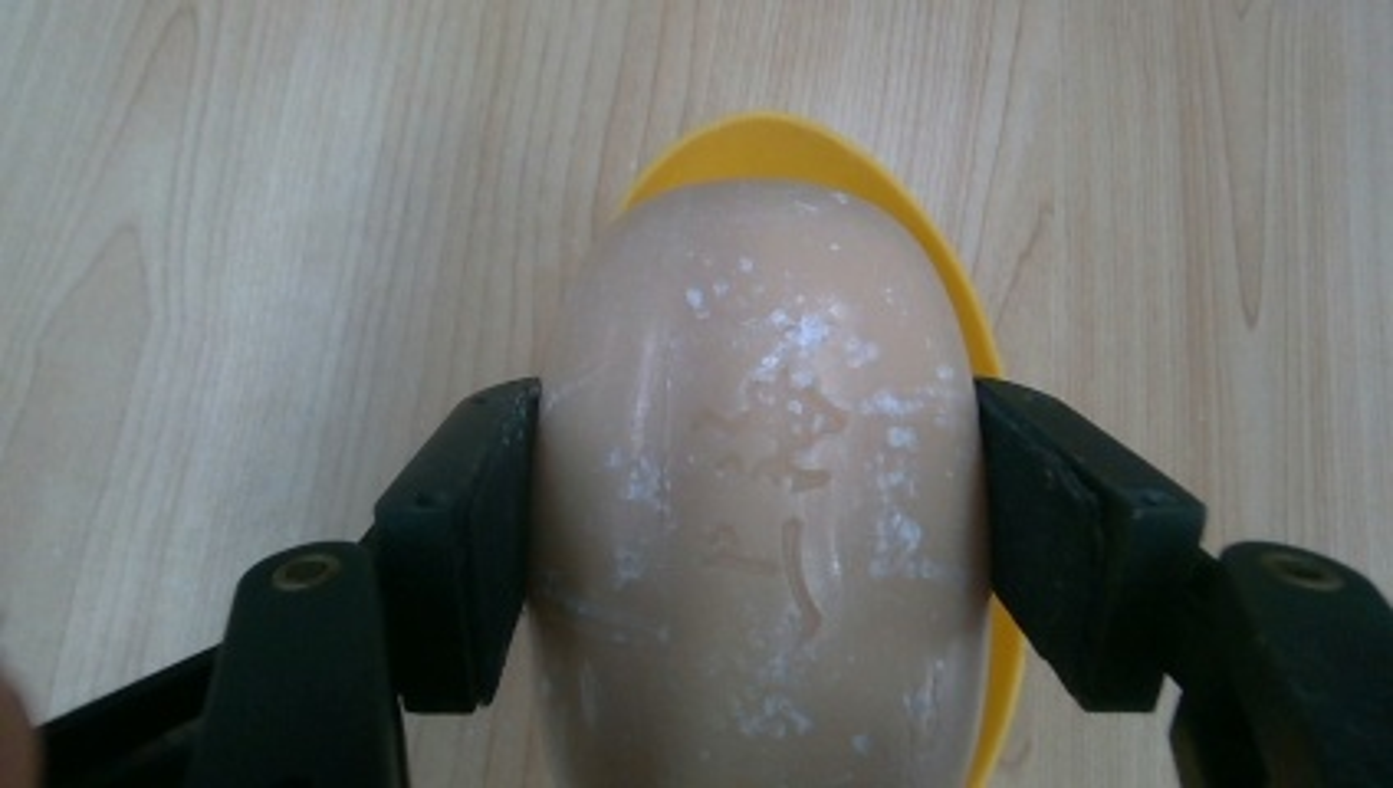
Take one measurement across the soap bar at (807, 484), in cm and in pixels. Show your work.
Physical size ~ 4.8 cm
Edge pixels: (537, 484), (980, 484)
Apparent size = 980 - 537 = 443 px
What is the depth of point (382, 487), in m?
0.16
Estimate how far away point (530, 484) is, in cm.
8.1
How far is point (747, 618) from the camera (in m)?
0.07
